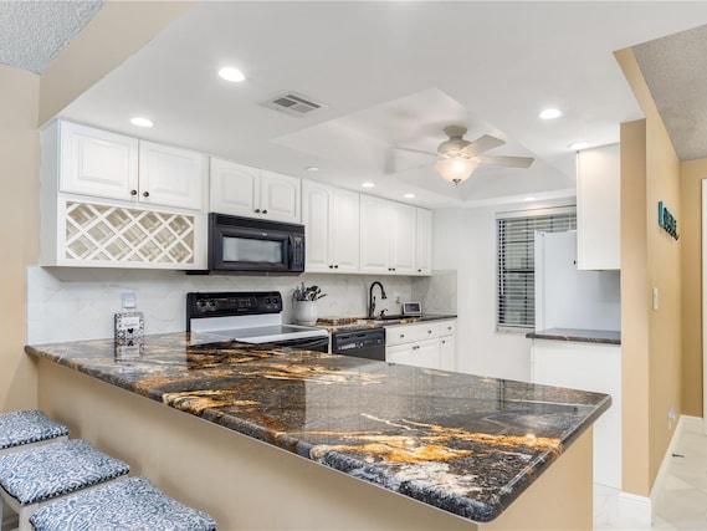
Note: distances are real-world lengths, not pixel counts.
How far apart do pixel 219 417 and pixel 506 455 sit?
0.71 metres

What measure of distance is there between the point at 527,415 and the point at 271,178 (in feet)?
9.15

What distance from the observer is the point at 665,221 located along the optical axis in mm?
2899

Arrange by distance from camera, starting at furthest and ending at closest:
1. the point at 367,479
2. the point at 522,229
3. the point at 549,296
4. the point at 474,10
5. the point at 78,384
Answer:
the point at 522,229
the point at 549,296
the point at 78,384
the point at 474,10
the point at 367,479

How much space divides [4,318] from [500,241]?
429cm

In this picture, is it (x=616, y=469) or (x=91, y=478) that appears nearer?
(x=91, y=478)

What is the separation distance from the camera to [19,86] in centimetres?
262

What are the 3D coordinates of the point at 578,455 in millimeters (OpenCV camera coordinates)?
(666, 563, 1317)

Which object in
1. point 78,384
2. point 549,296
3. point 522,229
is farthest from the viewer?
point 522,229

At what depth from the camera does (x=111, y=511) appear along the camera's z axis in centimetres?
125

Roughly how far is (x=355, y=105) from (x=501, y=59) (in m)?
0.73

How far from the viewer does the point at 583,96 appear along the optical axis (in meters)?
2.03

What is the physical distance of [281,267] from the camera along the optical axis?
3490 mm

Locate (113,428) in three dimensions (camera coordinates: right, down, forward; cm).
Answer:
(-102, 69, 196)

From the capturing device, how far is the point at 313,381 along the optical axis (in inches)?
61.3

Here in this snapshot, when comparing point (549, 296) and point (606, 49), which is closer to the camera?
point (606, 49)

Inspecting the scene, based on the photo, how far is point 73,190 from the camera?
96.8 inches

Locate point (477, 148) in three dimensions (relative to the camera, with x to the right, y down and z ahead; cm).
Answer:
(75, -71, 271)

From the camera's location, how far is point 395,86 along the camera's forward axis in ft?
6.44

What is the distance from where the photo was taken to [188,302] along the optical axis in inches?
125

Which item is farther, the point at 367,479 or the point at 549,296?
the point at 549,296

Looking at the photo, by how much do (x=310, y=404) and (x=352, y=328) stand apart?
2.48m

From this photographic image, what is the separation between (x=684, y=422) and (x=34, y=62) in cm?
558
